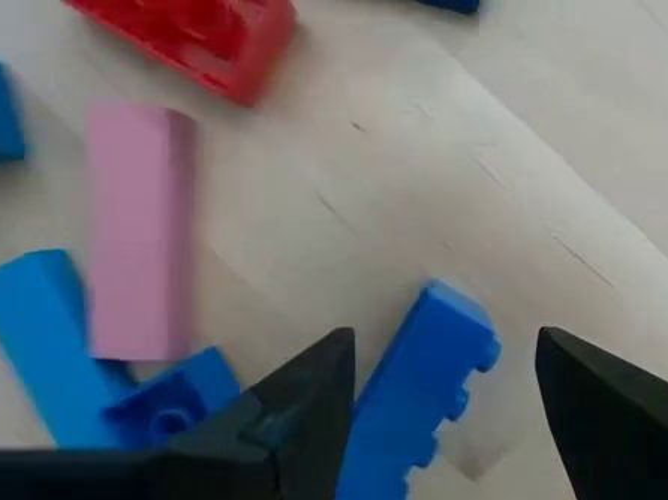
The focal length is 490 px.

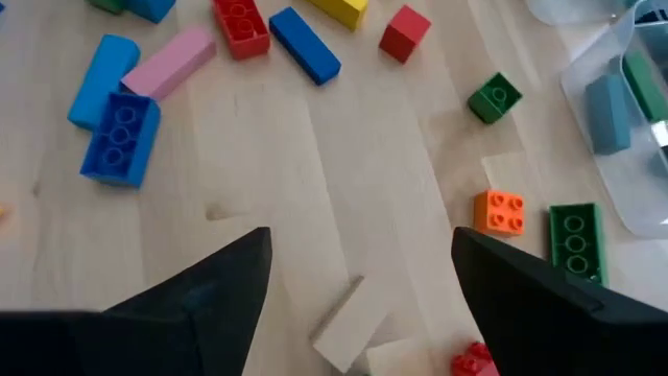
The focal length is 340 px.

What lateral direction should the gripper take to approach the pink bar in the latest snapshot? left
